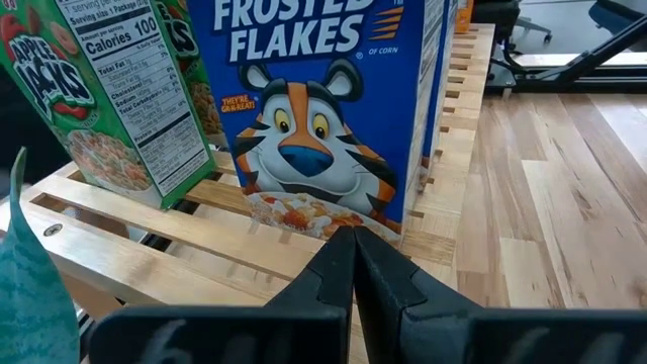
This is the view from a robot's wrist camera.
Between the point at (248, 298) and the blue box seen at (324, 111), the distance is 79 millimetres.
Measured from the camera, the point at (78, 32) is 118 millimetres away.
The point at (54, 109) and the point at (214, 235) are 100 millimetres apart.
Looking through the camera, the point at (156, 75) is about 148 millimetres away.
